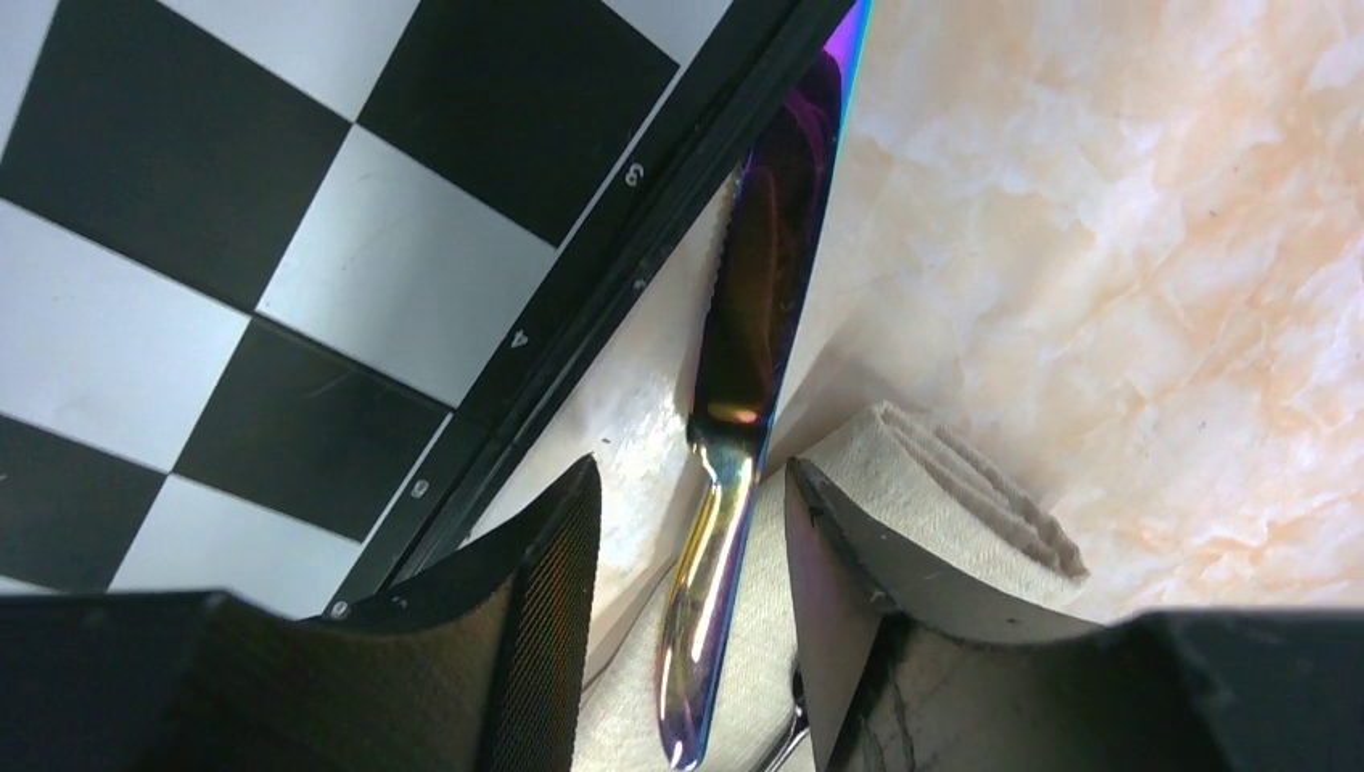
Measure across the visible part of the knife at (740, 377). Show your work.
Physical size ≈ 1.9 cm
Edges: (698, 368), (779, 386)
Size in the image = sqrt((779 - 698)^2 + (386 - 368)^2) = 83 px
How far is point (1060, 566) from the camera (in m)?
0.184
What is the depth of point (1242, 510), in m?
0.218
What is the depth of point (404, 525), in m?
0.137
